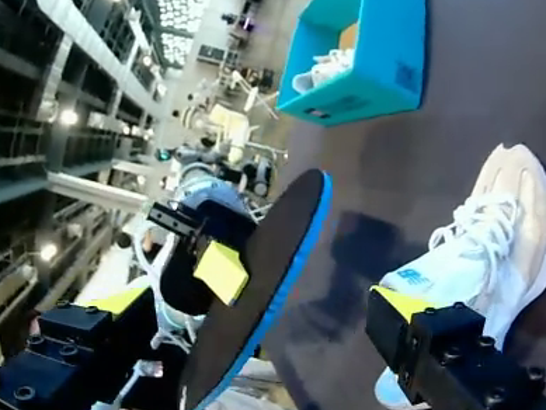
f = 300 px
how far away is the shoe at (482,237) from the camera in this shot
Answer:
About 20 cm
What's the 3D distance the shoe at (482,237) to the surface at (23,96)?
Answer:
About 623 cm
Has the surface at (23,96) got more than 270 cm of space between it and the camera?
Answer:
Yes
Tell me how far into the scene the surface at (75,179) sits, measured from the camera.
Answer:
About 524 cm
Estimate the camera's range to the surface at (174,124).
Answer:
About 632 cm
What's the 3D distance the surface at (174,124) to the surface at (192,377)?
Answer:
About 682 cm
